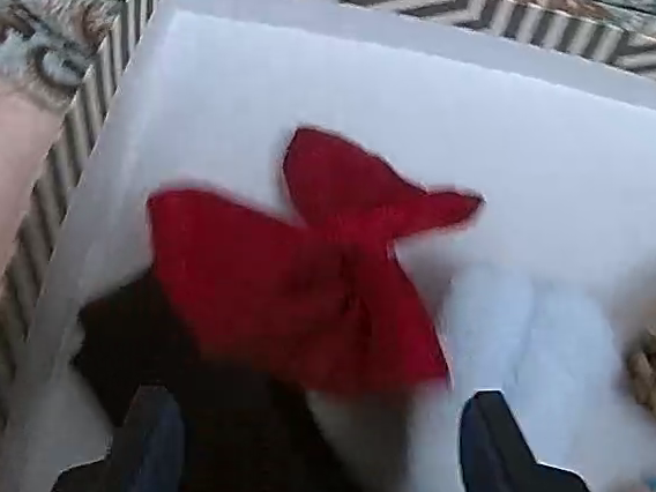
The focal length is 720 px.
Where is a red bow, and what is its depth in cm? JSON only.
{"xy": [315, 305], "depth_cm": 17.5}
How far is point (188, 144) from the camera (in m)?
0.237
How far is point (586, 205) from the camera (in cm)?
24.5
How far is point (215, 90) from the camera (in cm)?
25.0
